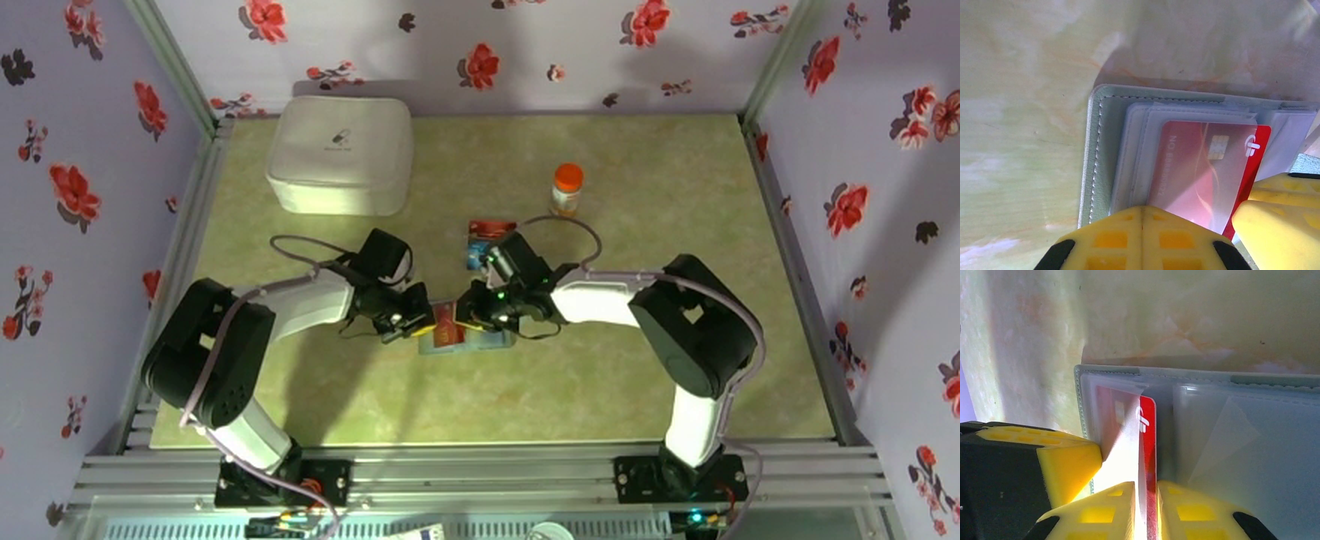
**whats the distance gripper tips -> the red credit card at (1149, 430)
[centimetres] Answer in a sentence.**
The separation between the fingertips and the red credit card at (1149, 430) measures 2.6 centimetres.

